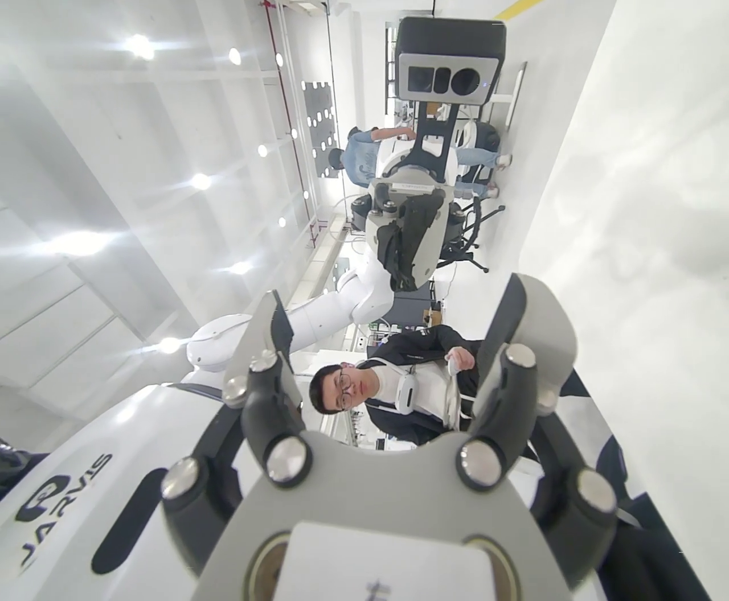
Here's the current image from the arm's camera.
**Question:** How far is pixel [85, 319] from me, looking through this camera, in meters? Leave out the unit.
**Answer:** 2.858

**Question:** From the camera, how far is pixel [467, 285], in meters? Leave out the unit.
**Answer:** 3.267

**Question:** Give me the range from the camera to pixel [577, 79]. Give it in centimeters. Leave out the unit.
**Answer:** 140.6

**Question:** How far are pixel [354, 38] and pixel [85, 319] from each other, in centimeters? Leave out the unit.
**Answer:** 615.9

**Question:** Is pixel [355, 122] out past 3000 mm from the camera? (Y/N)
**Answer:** Y

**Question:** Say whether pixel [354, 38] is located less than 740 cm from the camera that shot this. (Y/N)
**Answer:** Y

